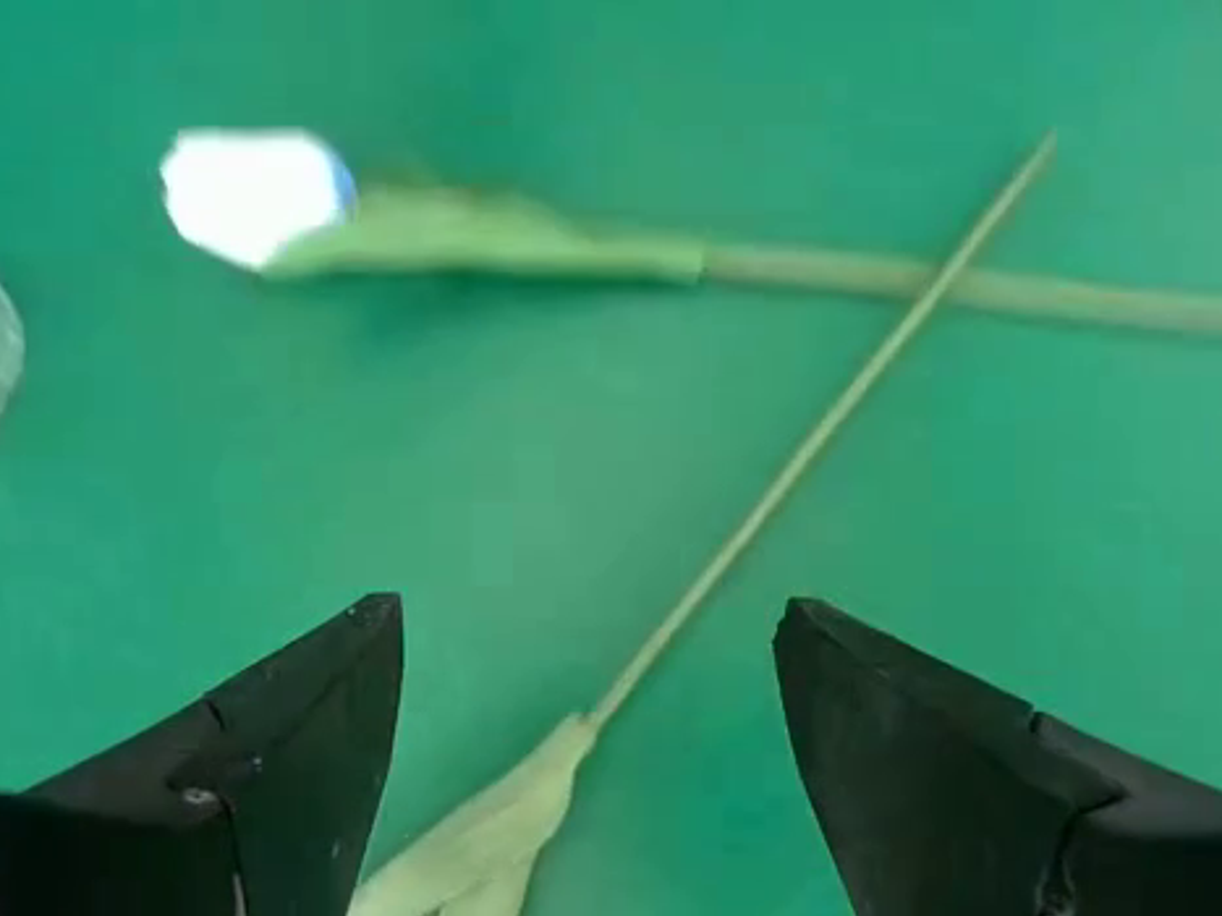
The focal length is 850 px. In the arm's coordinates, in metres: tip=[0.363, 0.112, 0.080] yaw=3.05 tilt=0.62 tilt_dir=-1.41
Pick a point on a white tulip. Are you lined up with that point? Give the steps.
White tulip: pixel (260, 187)
Where the gripper would land, going straight down: (636, 657)
Offset right in the image ≈ -0.091 m
Offset up in the image ≈ 0.118 m
Image right, in the arm's axes = (cos(yaw), sin(yaw)) = (cos(3.05), sin(3.05)) = (-0.996, 0.091)
Image up, in the arm's axes = (-sin(yaw), cos(yaw)) = (-0.091, -0.996)
Move = offset right × image right + offset up × image up = -0.091 × (-0.996, 0.091) + 0.118 × (-0.091, -0.996) = (0.080, -0.126) m
Goal = tip + move = (0.363, 0.112) + (0.080, -0.126) = (0.443, -0.014) m
Distance to move = √(0.080² + (-0.126)²) = 0.149 m
Lined up (within 0.02 m)? 0.149 ≥ 0.02, so no
